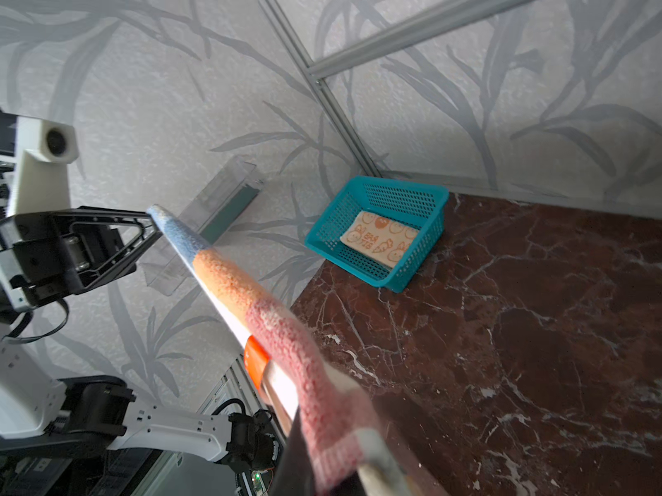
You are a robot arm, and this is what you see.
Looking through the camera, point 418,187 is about 69.0 centimeters away.
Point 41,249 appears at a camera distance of 21.0 centimeters.
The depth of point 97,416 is 39.2 centimeters.
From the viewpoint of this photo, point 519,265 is 56.1 centimeters away.
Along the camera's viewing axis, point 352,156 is 94.7 centimeters out.
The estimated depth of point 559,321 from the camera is 47.8 centimeters.
